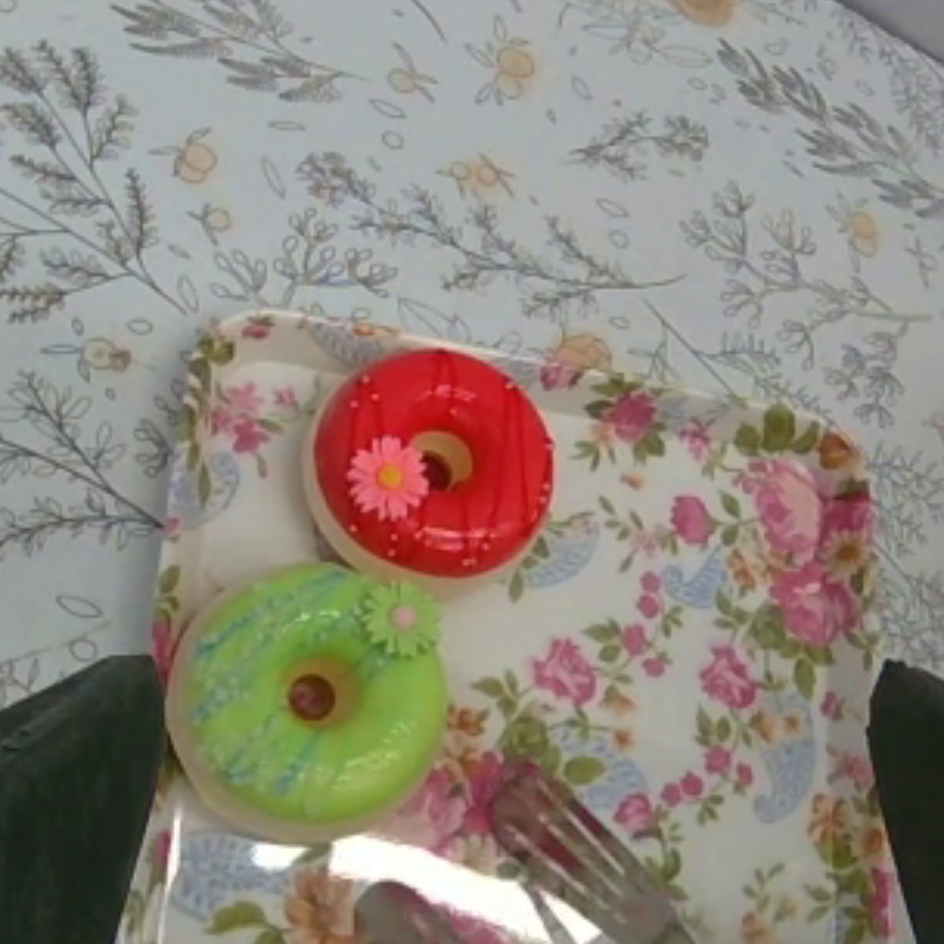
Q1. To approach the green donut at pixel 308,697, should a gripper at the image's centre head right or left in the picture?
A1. Left

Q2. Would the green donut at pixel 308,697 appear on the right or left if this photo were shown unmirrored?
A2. Left

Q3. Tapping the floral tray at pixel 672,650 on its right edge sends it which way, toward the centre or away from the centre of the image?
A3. Toward the centre

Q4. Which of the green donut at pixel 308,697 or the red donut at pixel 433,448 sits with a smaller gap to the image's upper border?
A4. The red donut

